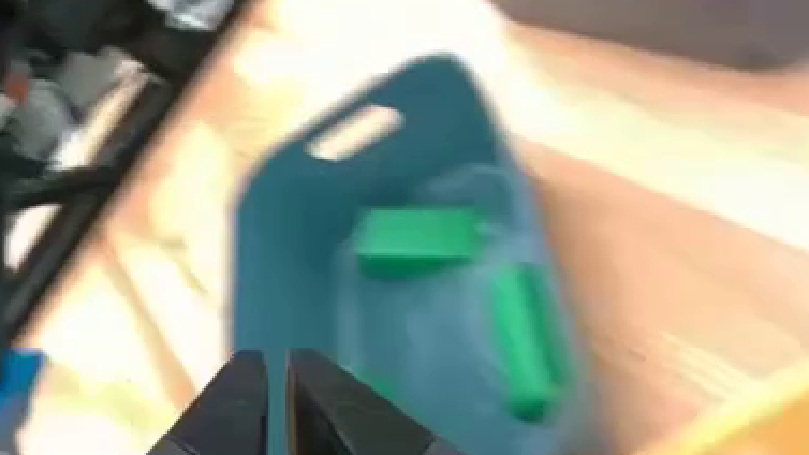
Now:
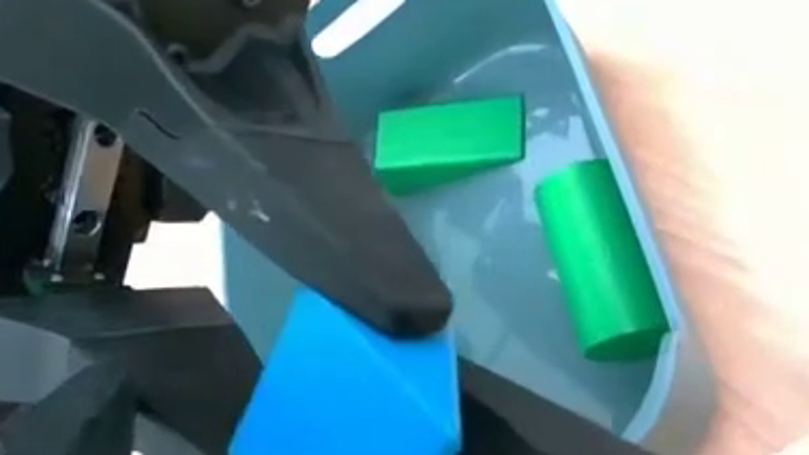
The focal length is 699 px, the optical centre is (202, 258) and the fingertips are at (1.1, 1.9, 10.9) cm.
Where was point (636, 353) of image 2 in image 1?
[547, 415]
